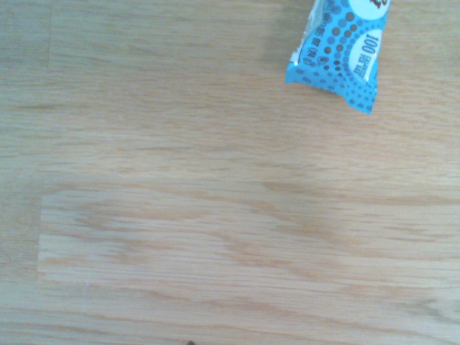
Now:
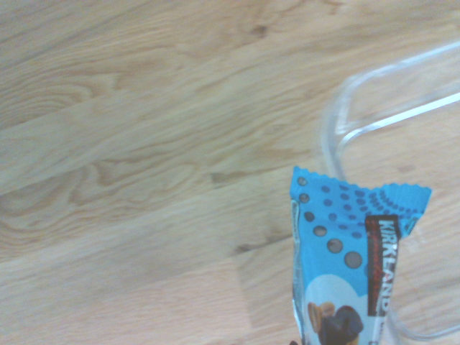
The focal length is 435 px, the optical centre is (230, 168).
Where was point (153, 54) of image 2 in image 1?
out of view
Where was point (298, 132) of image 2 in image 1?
out of view
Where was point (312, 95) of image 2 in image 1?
out of view
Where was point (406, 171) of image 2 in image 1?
out of view
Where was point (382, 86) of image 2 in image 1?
out of view
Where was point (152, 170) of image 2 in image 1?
out of view
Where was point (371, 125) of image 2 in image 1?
out of view
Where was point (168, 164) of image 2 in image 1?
out of view
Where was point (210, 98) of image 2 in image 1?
out of view
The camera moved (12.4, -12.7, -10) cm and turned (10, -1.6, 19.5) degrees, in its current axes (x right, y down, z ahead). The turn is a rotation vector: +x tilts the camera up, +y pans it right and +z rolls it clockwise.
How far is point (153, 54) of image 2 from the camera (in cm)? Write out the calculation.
Same point in image 1: out of view, so can't triangulate
Depth by eye ≈ 33.7 cm
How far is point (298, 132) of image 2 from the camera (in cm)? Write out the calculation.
Same point in image 1: out of view, so can't triangulate
Depth by eye ≈ 32.1 cm
